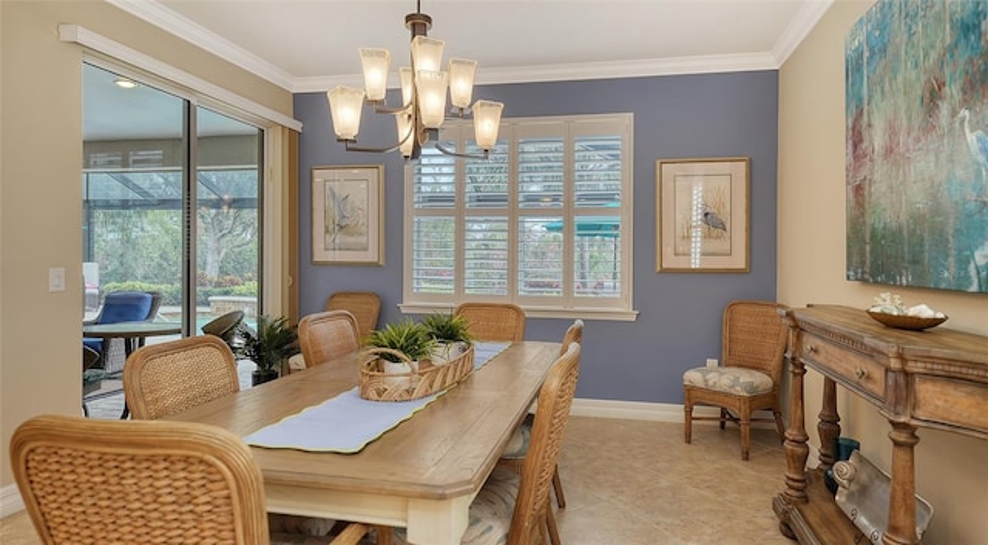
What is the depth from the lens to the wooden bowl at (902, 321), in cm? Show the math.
Edge pixels: (867, 313), (948, 318)
Real size parallel to the image plane ≈ 25.2 cm
Size in pixels = √((948 - 867)² + (318 - 313)²) = 81 px
Focal length ≈ 540 px
Depth = focal length × real size / size in pixels = 540 × 25.2 / 81 = 168.0 cm
